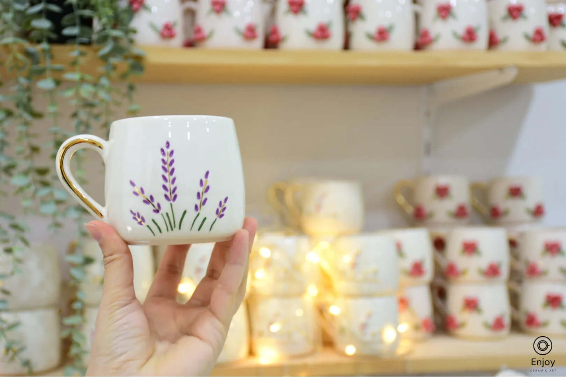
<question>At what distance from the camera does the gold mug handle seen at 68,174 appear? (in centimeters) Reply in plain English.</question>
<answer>Close to 51.7 centimeters.</answer>
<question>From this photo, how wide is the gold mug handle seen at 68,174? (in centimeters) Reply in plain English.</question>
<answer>roughly 3.1 centimeters</answer>
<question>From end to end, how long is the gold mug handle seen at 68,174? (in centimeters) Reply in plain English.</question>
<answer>It's 5.2 centimeters long.</answer>
